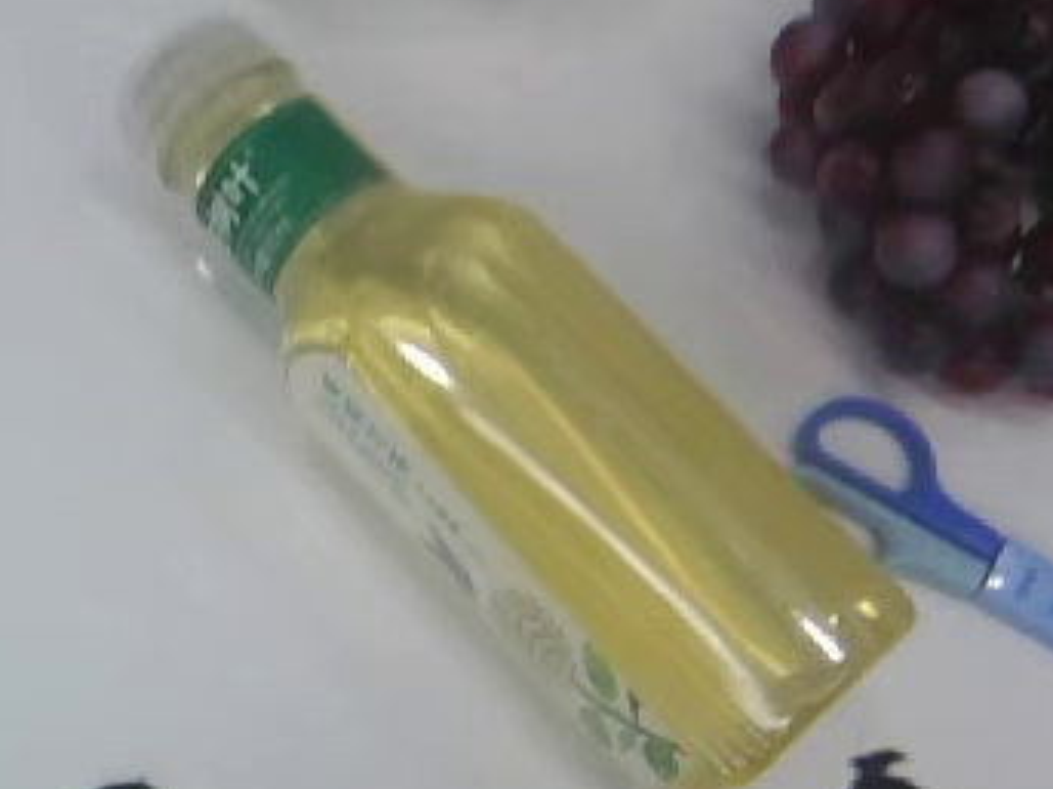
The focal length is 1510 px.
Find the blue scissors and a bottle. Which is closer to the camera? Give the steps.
Blue scissors: at (925, 532), depth ≈ 36.3 cm
Bottle: at (667, 584), depth ≈ 29.4 cm
Compare the depths: 29.4 < 36.3
Closer to the camera: bottle
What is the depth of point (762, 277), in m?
0.39
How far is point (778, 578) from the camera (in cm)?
29.6
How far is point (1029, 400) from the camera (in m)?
0.39
